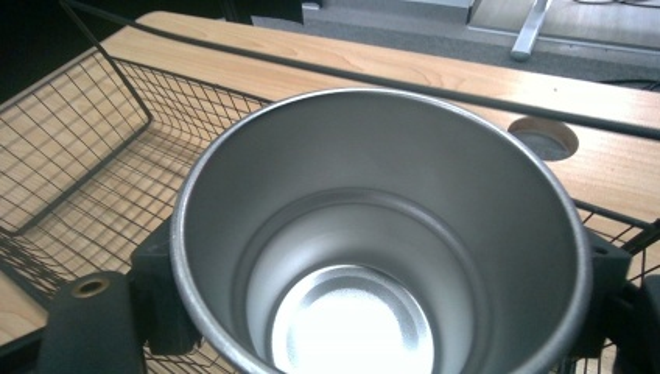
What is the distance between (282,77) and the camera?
14.16 inches

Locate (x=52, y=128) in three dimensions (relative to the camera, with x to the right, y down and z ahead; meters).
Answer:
(-0.293, -0.063, 0.355)

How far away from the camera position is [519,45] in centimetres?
133.7

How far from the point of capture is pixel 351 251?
4.61 inches

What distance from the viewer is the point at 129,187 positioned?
0.285m

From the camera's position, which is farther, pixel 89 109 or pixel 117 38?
pixel 117 38

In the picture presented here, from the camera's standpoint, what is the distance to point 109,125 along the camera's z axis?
343 mm

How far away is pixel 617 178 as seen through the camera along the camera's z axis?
0.757 ft

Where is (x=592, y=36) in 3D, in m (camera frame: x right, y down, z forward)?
(1.078, -0.618, 1.371)

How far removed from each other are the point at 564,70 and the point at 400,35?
0.703 meters

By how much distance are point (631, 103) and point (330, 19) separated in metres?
1.745

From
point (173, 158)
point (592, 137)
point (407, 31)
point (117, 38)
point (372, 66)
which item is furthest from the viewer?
point (407, 31)

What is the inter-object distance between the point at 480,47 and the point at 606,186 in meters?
1.446

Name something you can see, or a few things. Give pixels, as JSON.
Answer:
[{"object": "cup", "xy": [374, 234]}]

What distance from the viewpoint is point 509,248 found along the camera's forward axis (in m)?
0.083

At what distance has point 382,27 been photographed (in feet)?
5.468

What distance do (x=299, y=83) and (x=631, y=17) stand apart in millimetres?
1782

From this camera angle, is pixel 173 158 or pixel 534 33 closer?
pixel 173 158
